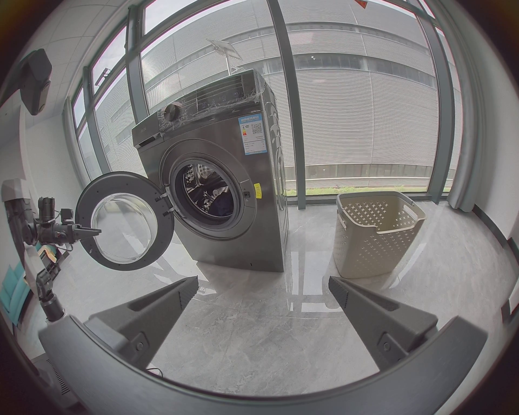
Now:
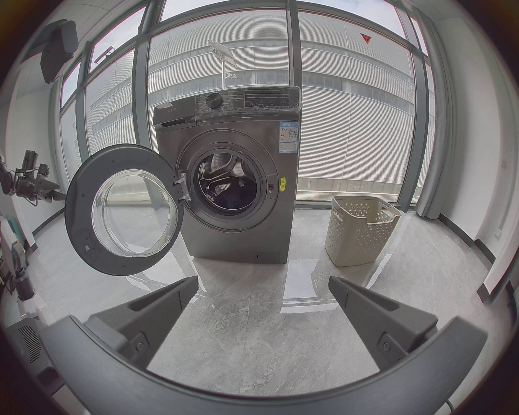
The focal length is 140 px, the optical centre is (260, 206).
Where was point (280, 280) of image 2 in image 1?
[274, 291]
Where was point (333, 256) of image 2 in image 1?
[339, 266]
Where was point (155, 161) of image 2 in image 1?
[134, 183]
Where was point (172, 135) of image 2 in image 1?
[149, 153]
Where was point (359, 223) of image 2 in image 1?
[366, 232]
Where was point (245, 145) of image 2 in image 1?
[210, 153]
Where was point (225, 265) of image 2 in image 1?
[223, 270]
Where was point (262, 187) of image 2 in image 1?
[238, 195]
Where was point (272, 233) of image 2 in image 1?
[260, 242]
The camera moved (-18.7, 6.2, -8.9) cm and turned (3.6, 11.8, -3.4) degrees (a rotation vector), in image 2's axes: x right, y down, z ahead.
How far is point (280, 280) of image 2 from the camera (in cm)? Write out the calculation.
In image 1: (274, 291)
Lens distortion: too large to triangulate
Depth: about 67.6 cm
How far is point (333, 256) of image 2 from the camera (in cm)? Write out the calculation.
In image 1: (339, 266)
Lens distortion: too large to triangulate
Depth: about 74.7 cm
